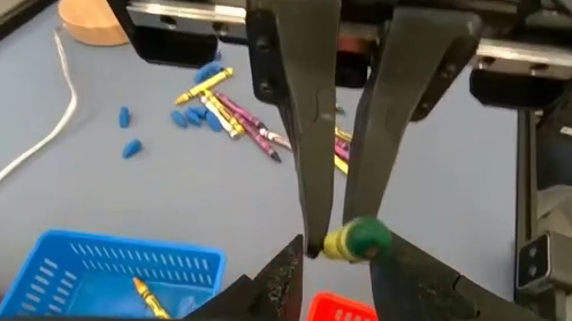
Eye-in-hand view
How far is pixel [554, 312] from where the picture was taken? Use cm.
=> roughly 28cm
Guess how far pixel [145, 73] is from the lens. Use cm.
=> roughly 51cm
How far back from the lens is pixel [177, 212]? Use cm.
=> roughly 38cm
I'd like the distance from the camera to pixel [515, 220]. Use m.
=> roughly 0.38m
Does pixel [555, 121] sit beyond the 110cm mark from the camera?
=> no
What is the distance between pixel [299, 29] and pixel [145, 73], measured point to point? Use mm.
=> roughly 444mm
